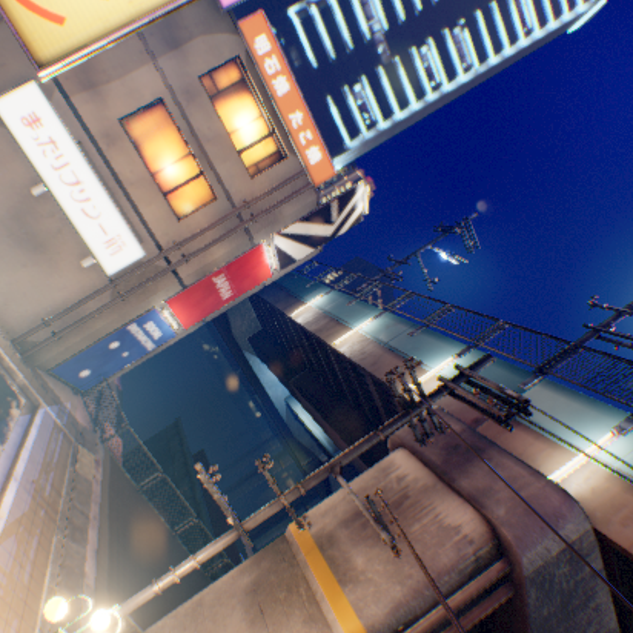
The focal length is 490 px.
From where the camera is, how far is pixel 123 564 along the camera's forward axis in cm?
1319

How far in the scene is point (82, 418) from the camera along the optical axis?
57.0ft

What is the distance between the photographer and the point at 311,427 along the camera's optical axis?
102 ft

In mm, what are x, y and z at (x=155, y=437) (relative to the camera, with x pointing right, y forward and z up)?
(-12941, 38030, -9622)

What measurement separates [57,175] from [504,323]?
47.4 feet

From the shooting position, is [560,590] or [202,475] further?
[560,590]

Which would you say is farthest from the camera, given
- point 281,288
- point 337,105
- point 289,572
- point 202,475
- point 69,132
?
point 337,105

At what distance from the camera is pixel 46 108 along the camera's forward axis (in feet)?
46.8

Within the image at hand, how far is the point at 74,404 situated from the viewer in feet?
57.2

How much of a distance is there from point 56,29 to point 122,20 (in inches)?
32.8

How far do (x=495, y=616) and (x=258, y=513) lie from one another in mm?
5083

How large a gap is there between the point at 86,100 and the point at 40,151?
7.10 ft

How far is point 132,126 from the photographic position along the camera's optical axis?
52.6ft

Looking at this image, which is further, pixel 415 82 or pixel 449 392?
pixel 415 82

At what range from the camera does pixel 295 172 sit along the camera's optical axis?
58.8ft

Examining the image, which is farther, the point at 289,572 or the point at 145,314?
the point at 145,314

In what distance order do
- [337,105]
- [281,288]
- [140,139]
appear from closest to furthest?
[140,139] < [281,288] < [337,105]

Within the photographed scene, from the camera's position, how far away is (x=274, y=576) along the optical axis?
9.92 metres

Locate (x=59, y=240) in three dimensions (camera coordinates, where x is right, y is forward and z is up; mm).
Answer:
(-8512, 15385, 2495)

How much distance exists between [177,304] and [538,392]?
12251 mm

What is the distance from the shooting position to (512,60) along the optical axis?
172 feet

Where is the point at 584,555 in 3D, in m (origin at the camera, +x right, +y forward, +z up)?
(4.56, 9.00, -4.13)

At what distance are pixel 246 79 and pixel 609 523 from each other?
16.1 metres
